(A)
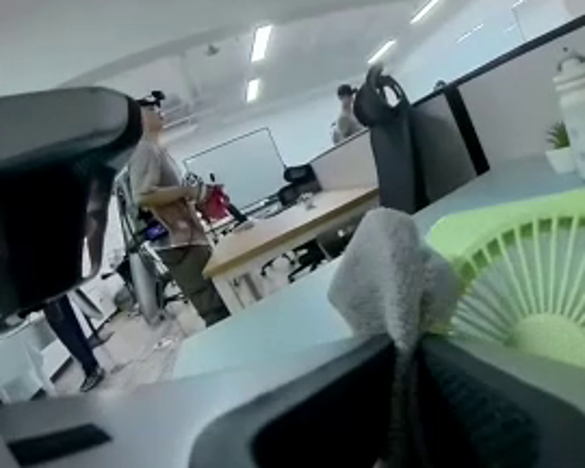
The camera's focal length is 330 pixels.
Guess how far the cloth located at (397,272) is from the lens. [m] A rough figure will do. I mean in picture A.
0.1

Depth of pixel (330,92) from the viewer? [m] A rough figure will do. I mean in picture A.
4.8

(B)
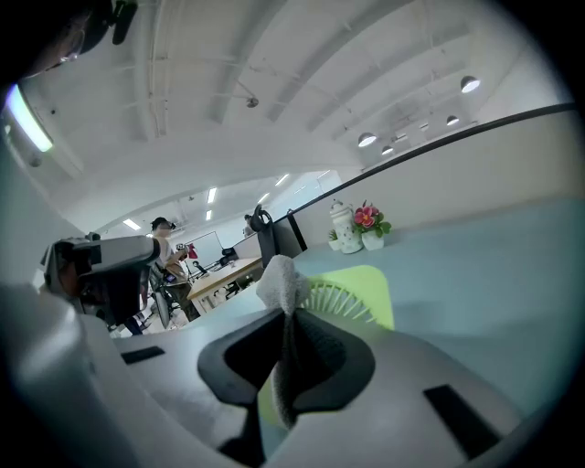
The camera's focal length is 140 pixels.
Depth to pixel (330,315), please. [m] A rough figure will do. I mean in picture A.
0.4

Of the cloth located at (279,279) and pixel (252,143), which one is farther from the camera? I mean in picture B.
pixel (252,143)

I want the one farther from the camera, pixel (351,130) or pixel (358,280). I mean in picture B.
pixel (351,130)

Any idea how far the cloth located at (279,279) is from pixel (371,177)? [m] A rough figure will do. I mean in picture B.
0.5

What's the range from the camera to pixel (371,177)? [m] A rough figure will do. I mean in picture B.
0.5

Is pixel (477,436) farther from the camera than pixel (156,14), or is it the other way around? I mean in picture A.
pixel (156,14)

